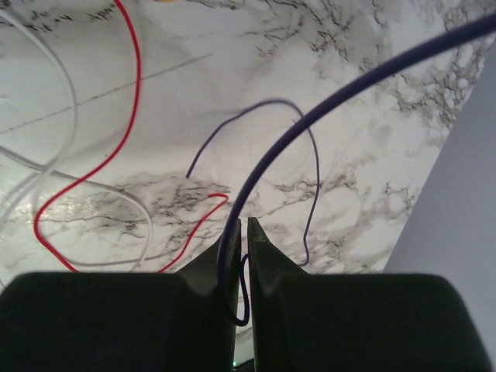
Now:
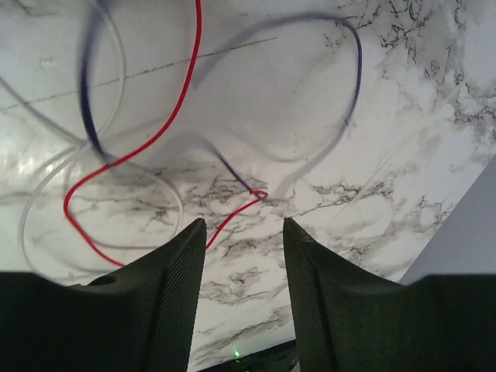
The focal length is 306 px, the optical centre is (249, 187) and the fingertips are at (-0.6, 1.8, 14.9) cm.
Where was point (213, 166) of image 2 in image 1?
[174, 176]
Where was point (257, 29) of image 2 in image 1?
[193, 48]
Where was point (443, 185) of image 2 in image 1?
[404, 171]
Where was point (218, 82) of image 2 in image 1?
[164, 99]
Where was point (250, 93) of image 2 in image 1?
[197, 106]
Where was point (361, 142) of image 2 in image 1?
[313, 138]
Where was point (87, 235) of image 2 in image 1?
[62, 256]
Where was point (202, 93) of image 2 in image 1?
[151, 111]
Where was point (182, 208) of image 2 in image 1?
[150, 219]
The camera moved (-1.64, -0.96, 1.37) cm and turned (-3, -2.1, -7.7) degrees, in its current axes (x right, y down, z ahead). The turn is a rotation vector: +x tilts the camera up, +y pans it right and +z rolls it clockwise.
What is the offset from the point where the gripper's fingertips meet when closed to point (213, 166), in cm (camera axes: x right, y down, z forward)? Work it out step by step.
Match in image 1: (174, 176)
Lens distortion: small
Without the rotation = (174, 176) rotated by (3, 2.1, 7.7) degrees = (189, 151)
Shift in x = 189 − 213 = -24 px
Pixels from centre = 189 − 249 = -60 px
Depth = (focal length × move right − pixels from centre × move ahead) ÷ shift = (306 × (-1.64) − (-60) × 1.37) ÷ (-24) = (-501.84 − (-82.2)) ÷ (-24) = -419.64 ÷ (-24) = 17.5 cm
Right of the camera = (x − centre x) × depth ÷ focal length = (213 − 249) × 17.5 ÷ 306 = -2.1 cm
Down from the camera = (y − centre y) × depth ÷ focal length = (166 − 187) × 17.5 ÷ 306 = -1.2 cm
From the fingertips = (right, down, depth) − fingertips = (-2.1, -1.2, 17.5) − (-0.6, 1.8, 14.9) = (-1.5, -3.0, 2.6) cm
Between the fingers? no
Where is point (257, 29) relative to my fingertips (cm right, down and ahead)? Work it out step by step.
Match in image 1: (193, 48)
Lens distortion: small
Without the rotation = (193, 48) rotated by (3, 2.1, 7.7) degrees = (224, 23)
Shift in x = 224 − 257 = -33 px
Pixels from centre = 224 − 249 = -25 px
Depth = (focal length × move right − pixels from centre × move ahead) ÷ shift = (306 × (-1.64) − (-25) × 1.37) ÷ (-33) = (-501.84 − (-34.25)) ÷ (-33) = -467.59 ÷ (-33) = 14.2 cm
Right of the camera = (x − centre x) × depth ÷ focal length = (257 − 249) × 14.2 ÷ 306 = 0.4 cm
Down from the camera = (y − centre y) × depth ÷ focal length = (29 − 187) × 14.2 ÷ 306 = -7.3 cm
From the fingertips = (right, down, depth) − fingertips = (0.4, -7.3, 14.2) − (-0.6, 1.8, 14.9) = (1.0, -9.1, -0.7) cm
Between the fingers? no
